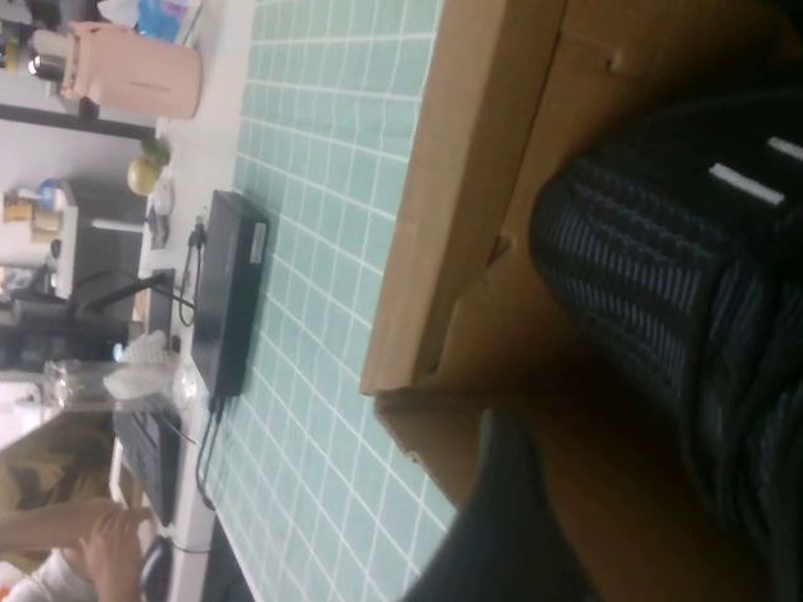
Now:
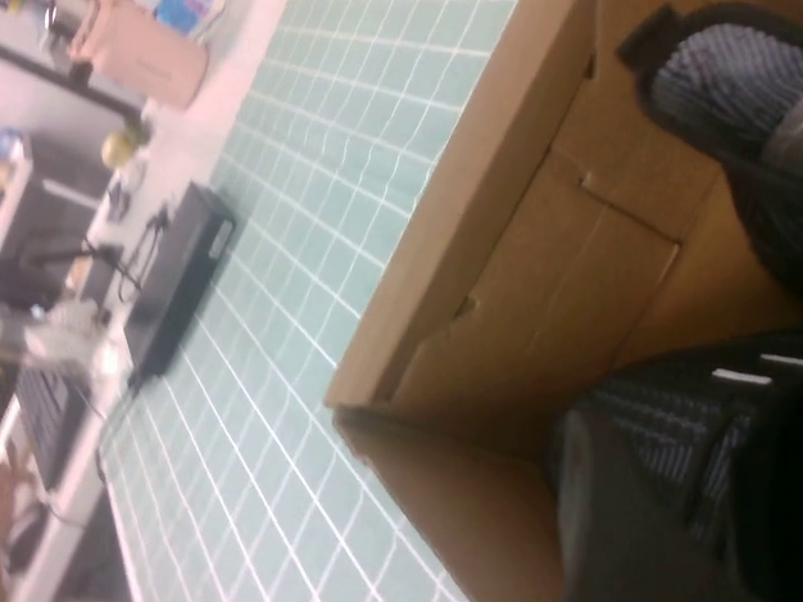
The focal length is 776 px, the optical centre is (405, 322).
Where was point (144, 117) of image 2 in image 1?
[159, 135]
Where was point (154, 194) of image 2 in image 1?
[188, 210]
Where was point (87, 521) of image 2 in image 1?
[210, 546]
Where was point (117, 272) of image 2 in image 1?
[174, 297]
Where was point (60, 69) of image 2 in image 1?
[71, 111]
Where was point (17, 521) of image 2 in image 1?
[145, 560]
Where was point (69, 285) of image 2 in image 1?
[137, 319]
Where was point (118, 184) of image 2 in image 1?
[152, 209]
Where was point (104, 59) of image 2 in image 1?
[99, 91]
